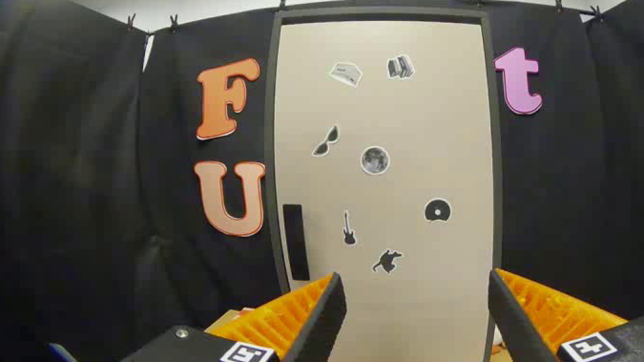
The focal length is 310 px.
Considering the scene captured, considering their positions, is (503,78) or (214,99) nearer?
(503,78)

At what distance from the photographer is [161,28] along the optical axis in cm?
125.2

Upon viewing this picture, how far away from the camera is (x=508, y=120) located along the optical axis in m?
0.934

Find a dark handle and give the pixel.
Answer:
(296,241)

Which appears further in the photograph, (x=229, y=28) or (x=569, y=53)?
(x=229, y=28)

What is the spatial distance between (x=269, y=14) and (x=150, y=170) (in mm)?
875

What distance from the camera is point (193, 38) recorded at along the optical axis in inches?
45.83

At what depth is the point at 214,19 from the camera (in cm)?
114.5

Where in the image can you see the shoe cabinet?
(382,191)

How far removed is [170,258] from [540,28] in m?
1.872

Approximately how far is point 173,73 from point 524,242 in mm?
1620

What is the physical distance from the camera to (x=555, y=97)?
0.872m

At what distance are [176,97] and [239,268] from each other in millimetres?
814

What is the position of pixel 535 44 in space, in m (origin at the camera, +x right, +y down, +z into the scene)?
(0.781, -0.594, 0.868)

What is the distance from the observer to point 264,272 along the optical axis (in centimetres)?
114.1

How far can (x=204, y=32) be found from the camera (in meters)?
1.153

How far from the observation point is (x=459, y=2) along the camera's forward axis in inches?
36.11

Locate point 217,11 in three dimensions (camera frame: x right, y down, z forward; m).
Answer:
(-0.562, -0.858, 1.216)

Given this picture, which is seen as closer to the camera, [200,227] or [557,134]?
[557,134]
